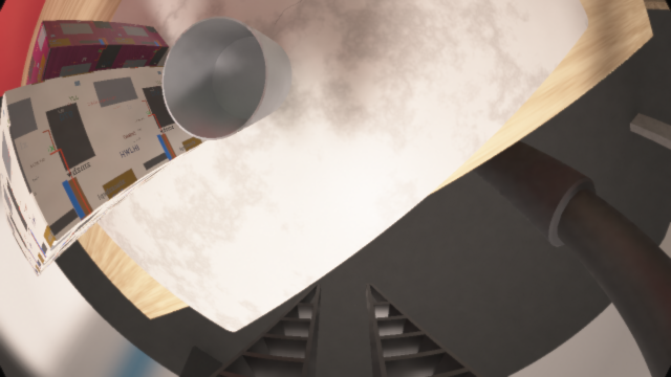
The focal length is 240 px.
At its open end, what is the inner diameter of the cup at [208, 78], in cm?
6.4
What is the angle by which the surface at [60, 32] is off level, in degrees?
90
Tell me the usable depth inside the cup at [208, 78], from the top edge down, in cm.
5.5
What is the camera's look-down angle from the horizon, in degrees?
65
